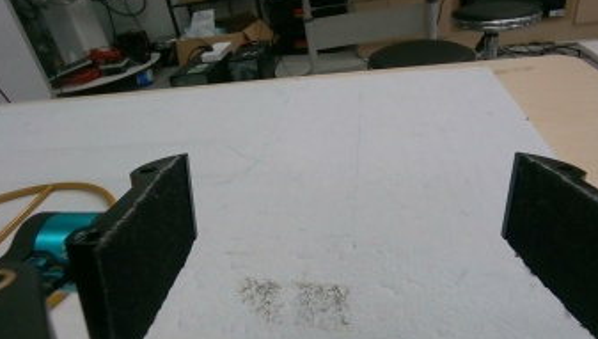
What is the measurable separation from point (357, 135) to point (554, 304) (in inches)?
6.84

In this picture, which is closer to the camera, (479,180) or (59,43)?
(479,180)

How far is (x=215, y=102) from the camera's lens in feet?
1.33

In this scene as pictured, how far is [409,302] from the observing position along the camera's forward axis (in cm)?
16.1

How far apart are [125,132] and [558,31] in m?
2.71

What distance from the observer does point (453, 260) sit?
0.579 feet

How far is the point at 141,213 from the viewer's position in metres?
0.08

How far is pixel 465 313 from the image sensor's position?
153 millimetres

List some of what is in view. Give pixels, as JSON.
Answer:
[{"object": "wire stand", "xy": [13, 201]}]

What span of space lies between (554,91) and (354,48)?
8.624 feet

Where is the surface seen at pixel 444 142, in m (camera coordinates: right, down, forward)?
(0.102, -0.019, 0.266)

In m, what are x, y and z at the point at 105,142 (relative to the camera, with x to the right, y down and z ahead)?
(-0.178, -0.025, 0.358)

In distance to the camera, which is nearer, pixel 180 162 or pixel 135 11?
pixel 180 162

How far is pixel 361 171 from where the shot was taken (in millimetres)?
250

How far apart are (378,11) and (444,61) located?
0.83 metres

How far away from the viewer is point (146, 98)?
0.45 m

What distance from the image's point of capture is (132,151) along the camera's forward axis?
0.33m

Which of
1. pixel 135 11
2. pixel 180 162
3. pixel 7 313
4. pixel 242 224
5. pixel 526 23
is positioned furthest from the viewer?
pixel 135 11
